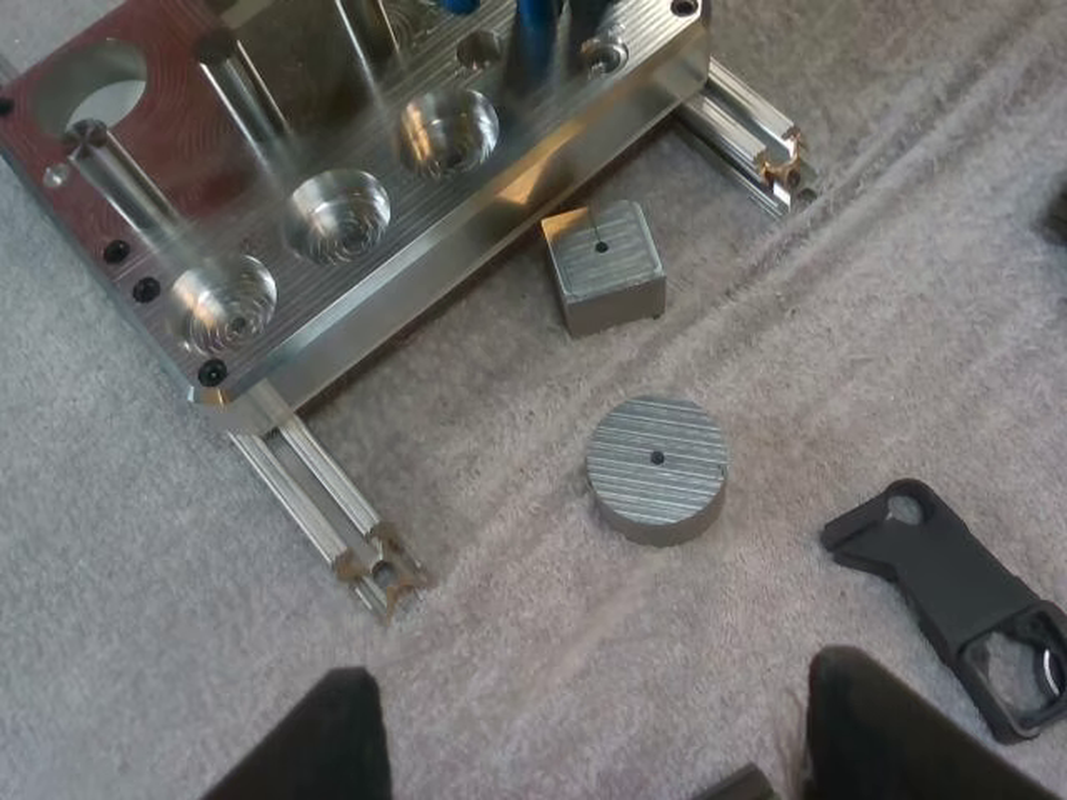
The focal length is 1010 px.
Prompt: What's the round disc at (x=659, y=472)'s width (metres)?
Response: 0.049 metres

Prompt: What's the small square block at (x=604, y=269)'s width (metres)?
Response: 0.041 metres

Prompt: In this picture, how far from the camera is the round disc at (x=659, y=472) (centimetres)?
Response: 35.4 centimetres

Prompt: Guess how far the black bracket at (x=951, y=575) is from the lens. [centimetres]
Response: 34.3 centimetres

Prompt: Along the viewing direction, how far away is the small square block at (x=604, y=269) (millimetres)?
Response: 387 millimetres

